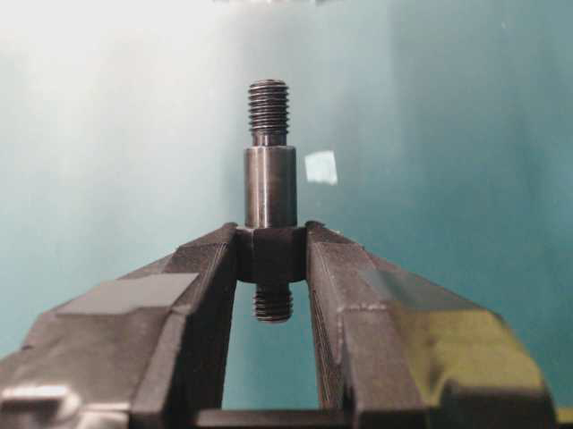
Prompt: Camera distance of point (303, 293)?
Response: Point (303, 293) appears at a camera distance of 20.6 cm.

Prompt: How far away does point (12, 178) sit from the point where this was shot?
Response: From the viewpoint of this photo, point (12, 178) is 22.6 cm away.

Prompt: does point (482, 79) sit further than 30 cm away from the lens
Return a boolean.
Response: False

Prompt: does the camera sit more than 10 cm from point (62, 238)
Return a boolean.
Response: True

Prompt: What distance is point (551, 252) from the camera at?
Response: The camera is separated from point (551, 252) by 20.7 cm.

Prompt: Tell me the distance from the viewpoint to point (235, 194).
Response: The photo places point (235, 194) at a depth of 22.0 cm.

